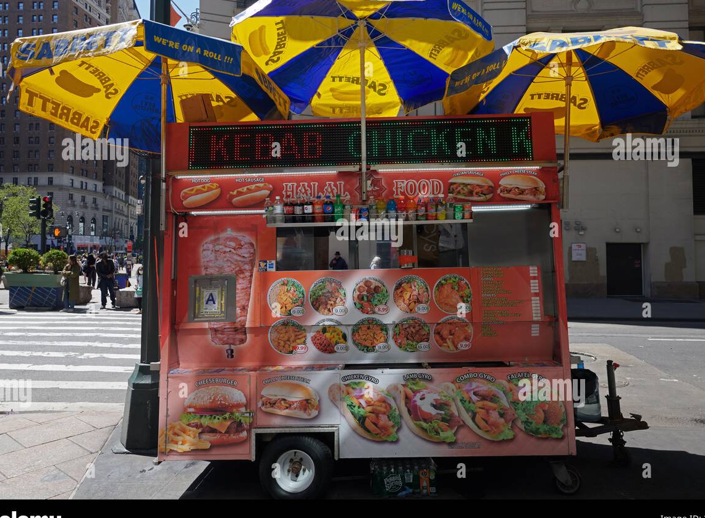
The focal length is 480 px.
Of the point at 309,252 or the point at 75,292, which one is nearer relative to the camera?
the point at 309,252

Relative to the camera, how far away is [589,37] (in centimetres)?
393

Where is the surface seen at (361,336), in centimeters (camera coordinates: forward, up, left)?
(444, -71, -8)

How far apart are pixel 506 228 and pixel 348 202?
153 cm

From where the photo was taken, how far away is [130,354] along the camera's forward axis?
10.5m

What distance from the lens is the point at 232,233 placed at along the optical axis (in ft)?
15.1

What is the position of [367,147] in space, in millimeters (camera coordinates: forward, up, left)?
(4440, 1021, -144)

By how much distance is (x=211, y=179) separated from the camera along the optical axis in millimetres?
4503

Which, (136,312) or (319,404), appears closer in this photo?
(319,404)

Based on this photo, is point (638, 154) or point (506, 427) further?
point (638, 154)

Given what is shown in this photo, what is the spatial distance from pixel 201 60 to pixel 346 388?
9.73ft

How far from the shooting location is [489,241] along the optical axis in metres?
4.57

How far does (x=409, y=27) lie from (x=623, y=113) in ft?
8.94

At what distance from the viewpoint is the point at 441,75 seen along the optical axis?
5.93m

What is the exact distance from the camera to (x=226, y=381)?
4201mm

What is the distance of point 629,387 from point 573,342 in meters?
3.91

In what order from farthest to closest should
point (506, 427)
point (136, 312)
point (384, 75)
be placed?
point (136, 312) → point (384, 75) → point (506, 427)

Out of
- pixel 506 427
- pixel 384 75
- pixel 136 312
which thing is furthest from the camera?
pixel 136 312

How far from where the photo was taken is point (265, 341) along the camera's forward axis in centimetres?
452

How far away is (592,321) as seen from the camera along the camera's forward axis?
603 inches

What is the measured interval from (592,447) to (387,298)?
3102mm

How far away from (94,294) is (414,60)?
24146mm

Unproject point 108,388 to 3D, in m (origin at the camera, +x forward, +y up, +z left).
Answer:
(8.12, -2.13, 4.02)
